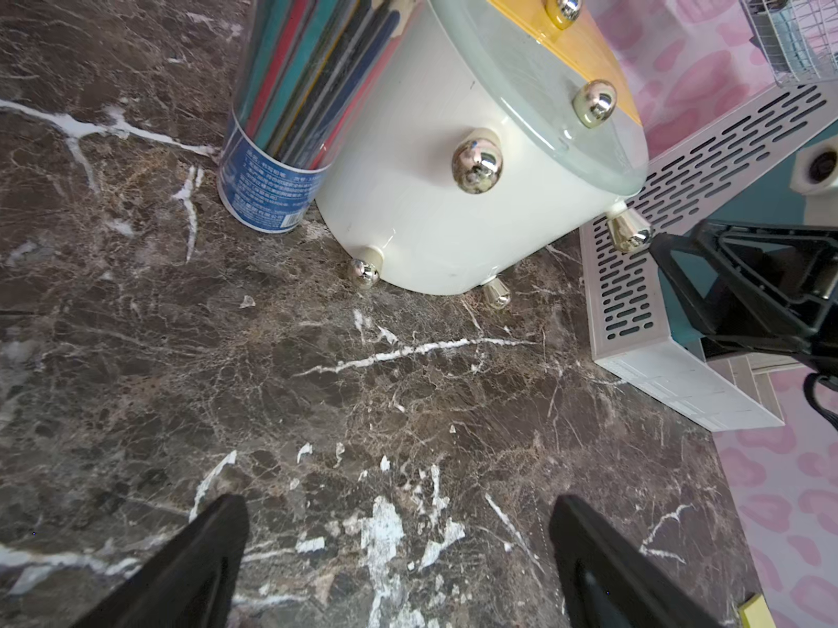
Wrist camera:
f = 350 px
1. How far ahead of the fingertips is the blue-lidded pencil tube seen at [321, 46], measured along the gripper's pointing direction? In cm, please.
12.0 cm.
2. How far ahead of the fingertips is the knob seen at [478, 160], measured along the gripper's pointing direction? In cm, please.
11.1 cm.
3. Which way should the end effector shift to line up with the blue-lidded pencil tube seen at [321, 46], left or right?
Left.
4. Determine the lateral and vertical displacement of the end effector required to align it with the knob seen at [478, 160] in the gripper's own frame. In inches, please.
1.4 in right / 2.9 in up.
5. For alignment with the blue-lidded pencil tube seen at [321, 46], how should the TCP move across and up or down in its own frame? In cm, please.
3.3 cm left / 11.5 cm up.
